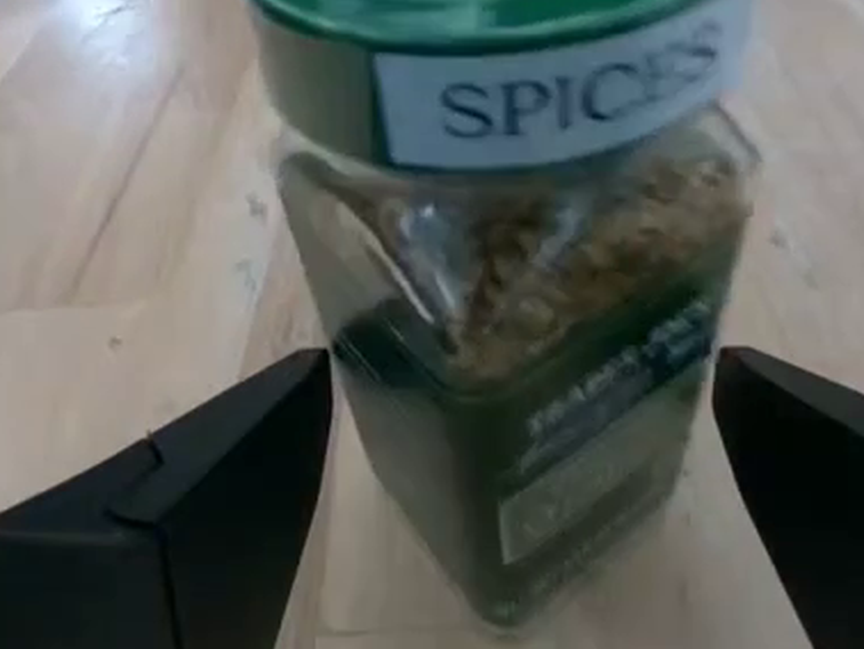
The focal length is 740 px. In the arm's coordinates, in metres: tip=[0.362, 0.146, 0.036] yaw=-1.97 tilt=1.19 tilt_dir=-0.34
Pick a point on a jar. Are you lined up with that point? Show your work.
Jar: pixel (501, 245)
Going straight down, the gripper lands at: (538, 506)
Offset right in the image: about 0.000 m
Offset up in the image: about -0.018 m, ignoring height (the point only appears above the landing spot because of the viewpoint)
Image right, in the arm's axes = (cos(yaw), sin(yaw)) = (cos(-1.97), sin(-1.97)) = (-0.389, -0.921)
Image up, in the arm's axes = (-sin(yaw), cos(yaw)) = (0.921, -0.389)
Move = offset right * image right + offset up * image up = 0.000 * (-0.389, -0.921) + (-0.018) * (0.921, -0.389) = (-0.017, 0.007) m
Target = tip + move = (0.362, 0.146) + (-0.017, 0.007) = (0.345, 0.153) m
Length of the move = sqrt((-0.017)^2 + 0.007^2) = 0.018 m
Lined up (within 0.02 m)? 0.018 < 0.02, so yes
